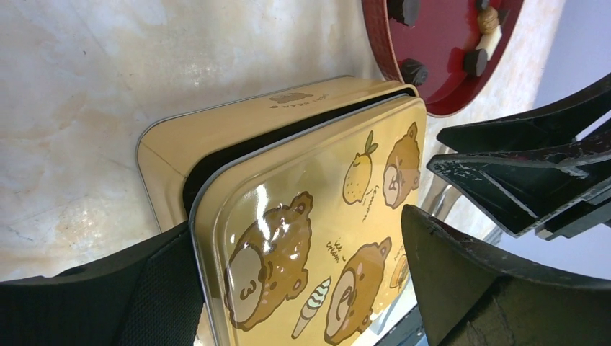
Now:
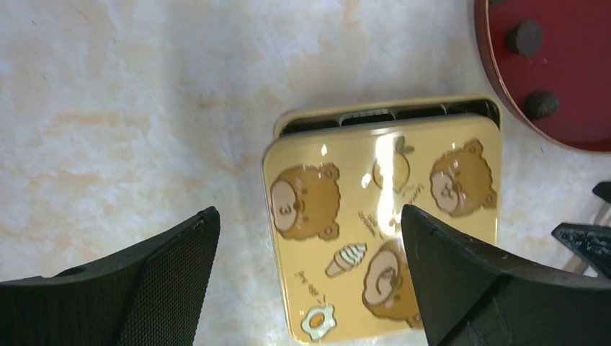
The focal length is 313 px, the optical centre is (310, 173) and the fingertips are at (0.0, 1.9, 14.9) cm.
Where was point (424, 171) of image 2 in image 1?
[380, 169]
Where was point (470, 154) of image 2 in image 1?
[410, 139]
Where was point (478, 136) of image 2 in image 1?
[415, 119]
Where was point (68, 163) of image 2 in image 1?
out of view
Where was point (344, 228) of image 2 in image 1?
[312, 271]
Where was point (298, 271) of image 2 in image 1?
out of view
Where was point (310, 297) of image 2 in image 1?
out of view
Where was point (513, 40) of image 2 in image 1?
[399, 8]
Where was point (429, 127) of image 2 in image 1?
[385, 116]
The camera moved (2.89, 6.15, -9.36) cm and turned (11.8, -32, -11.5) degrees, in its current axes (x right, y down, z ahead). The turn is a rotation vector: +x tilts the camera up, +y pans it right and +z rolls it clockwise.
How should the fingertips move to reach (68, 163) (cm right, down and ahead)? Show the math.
Match in image 1: out of view, so can't triangulate
Depth ≈ 26.1 cm
Right of the camera ≈ -20.6 cm
Down from the camera ≈ -0.8 cm
Offset = (right, down, depth) - fingertips = (-20.6, -0.8, 26.1) - (0.0, 1.9, 14.9) = (-20.6, -2.7, 11.2) cm
Between the fingers? no
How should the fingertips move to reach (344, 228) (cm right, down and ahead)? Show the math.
Match in image 1: (312, 271)
Lens distortion: small
Without the rotation = (312, 271) rotated by (-11.8, 32, 11.5) degrees = (483, 393)
Shift in y = 393 - 228 = 165 px
Pixels from centre = 393 - 173 = 220 px
Depth = (focal length * move down - pixels from centre * move ahead) / shift = (313 * 6.15 - 220 * (-9.36)) / 165 = (1924.95 - (-2059.2)) / 165 = 3984.15 / 165 = 24.1 cm
Right of the camera = (x - centre x) * depth / focal length = (344 - 310) * 24.1 / 313 = 2.6 cm
Down from the camera = (y - centre y) * depth / focal length = (228 - 173) * 24.1 / 313 = 4.2 cm
Offset = (right, down, depth) - fingertips = (2.6, 4.2, 24.1) - (0.0, 1.9, 14.9) = (2.6, 2.3, 9.2) cm
Between the fingers? no
